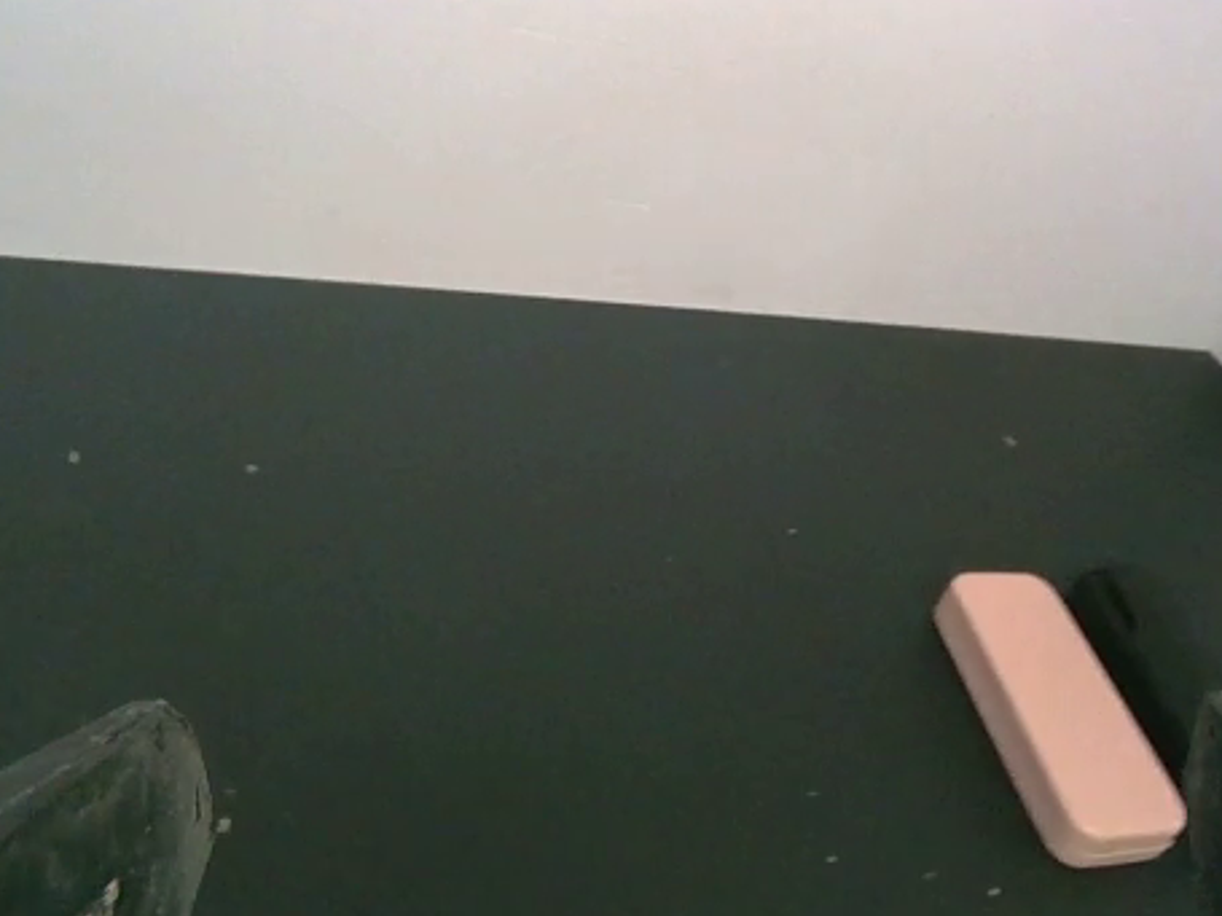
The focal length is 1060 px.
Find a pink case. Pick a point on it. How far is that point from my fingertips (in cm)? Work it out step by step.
Where the fingertips would meet: pixel (702, 762), depth ~ 9.6 cm
Pink case: pixel (1102, 799), depth ~ 49.9 cm
Forward = object depth - fingertip depth = 49.9 - 9.6 = 40.3 cm
Right of the fingertips ~ 19.3 cm
Down from the fingertips ~ 15.8 cm
Straight-line distance = sqrt(forward**2 + right**2 + down**2) = sqrt(40.3**2 + 19.3**2 + 15.8**2) = 47.4 cm
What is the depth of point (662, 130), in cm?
71.5
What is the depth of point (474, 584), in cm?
54.3
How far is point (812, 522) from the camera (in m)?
0.650
